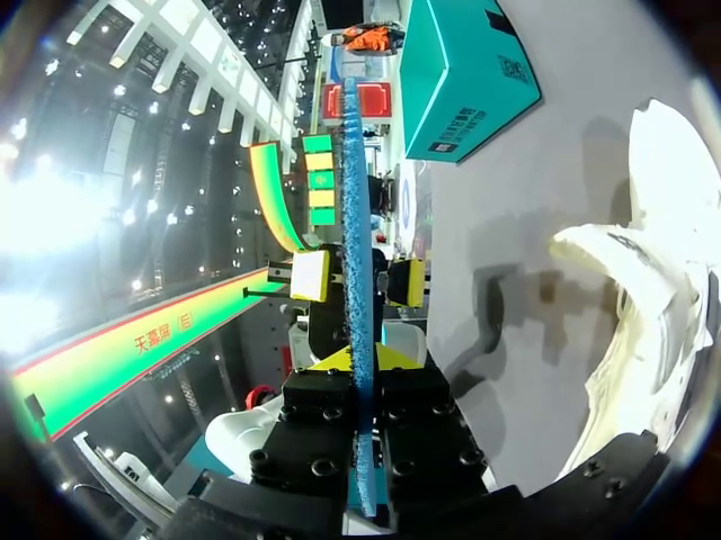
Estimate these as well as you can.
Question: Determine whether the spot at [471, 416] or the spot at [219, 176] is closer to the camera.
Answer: The spot at [471, 416]

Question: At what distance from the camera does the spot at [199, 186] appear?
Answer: 455 cm

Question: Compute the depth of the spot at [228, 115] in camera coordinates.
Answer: 482 cm

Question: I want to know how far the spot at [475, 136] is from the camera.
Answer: 38 cm

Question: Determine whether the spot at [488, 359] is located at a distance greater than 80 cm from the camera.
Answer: Nope

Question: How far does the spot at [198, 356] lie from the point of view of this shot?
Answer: 449 cm

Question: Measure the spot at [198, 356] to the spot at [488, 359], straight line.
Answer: 637 cm

